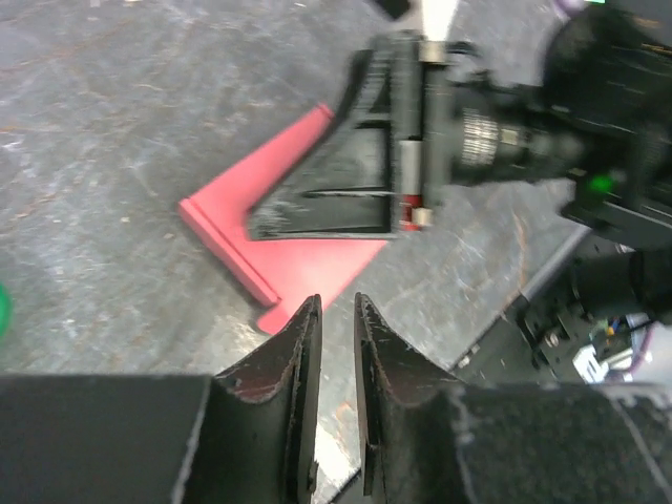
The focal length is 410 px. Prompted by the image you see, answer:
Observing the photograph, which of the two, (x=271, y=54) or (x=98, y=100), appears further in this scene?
(x=271, y=54)

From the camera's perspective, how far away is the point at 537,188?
43.4 cm

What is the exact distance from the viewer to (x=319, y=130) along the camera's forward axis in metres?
0.291

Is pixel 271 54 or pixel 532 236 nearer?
pixel 271 54

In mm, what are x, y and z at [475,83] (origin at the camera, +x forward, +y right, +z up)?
(229, 74, 95)

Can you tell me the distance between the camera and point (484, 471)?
0.110 ft

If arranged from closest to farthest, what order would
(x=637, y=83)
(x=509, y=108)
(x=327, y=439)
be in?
(x=637, y=83)
(x=509, y=108)
(x=327, y=439)

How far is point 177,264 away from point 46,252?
0.068 m

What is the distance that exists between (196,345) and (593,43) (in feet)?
0.846

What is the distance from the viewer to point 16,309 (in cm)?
21.1

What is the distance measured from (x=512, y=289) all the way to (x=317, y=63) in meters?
0.265

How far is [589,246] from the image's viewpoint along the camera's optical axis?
17.30 inches

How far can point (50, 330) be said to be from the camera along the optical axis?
21.6 cm

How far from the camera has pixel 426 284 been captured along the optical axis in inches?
13.32

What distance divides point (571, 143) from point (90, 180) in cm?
27.8

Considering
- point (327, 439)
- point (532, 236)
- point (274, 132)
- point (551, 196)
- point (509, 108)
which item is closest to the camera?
point (509, 108)

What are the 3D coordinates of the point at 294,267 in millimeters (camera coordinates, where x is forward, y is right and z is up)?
(261, -30, -9)

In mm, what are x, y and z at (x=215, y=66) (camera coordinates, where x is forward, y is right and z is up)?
(294, -91, 134)

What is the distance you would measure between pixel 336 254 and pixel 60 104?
0.190m

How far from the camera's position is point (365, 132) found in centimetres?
21.1

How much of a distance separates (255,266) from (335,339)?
0.082 metres

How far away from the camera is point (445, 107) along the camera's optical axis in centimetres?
20.4

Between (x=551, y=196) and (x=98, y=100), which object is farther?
(x=551, y=196)
